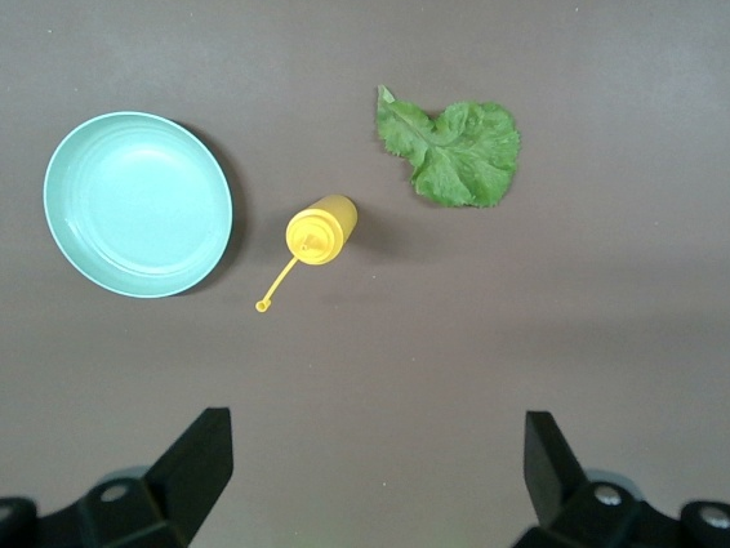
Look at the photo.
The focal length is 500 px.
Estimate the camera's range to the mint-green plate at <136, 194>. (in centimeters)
Looks like 54.2 centimeters.
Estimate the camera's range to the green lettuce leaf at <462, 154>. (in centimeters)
Looks like 53.1 centimeters.
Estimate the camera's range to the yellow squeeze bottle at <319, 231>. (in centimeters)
Looks like 40.0 centimeters.
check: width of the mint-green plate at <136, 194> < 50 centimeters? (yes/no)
yes
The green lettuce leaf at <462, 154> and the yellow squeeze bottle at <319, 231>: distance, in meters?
Approximately 0.200 meters.
